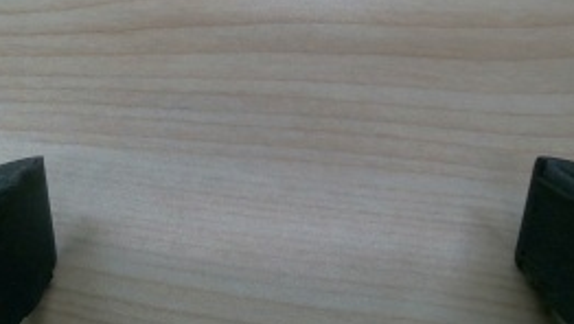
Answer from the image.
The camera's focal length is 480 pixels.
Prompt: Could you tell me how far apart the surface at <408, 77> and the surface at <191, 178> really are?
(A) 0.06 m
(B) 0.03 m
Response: A

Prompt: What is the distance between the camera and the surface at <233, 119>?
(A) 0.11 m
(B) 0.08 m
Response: A

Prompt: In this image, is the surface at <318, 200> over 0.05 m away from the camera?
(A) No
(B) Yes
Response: B

